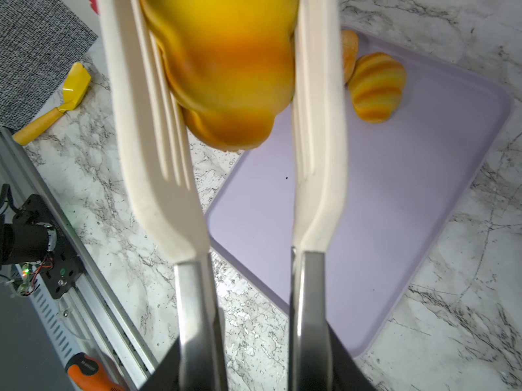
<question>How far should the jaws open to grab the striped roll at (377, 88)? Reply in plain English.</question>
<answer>About 2.7 inches across.</answer>
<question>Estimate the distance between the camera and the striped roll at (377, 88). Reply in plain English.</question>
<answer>Roughly 10.9 inches.</answer>
